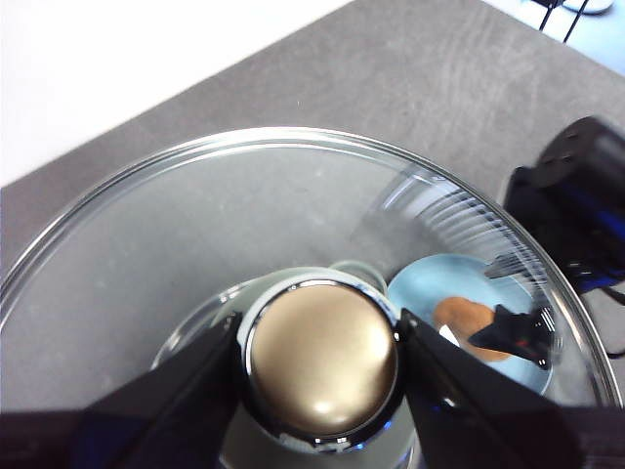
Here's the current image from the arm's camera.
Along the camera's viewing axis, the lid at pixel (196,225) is 48.0 centimetres out.
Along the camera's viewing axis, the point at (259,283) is 14.2 centimetres out.
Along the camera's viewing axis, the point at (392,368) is 11.1 centimetres out.
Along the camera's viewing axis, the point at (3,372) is 50.3 centimetres out.
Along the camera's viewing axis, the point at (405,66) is 81.4 centimetres out.
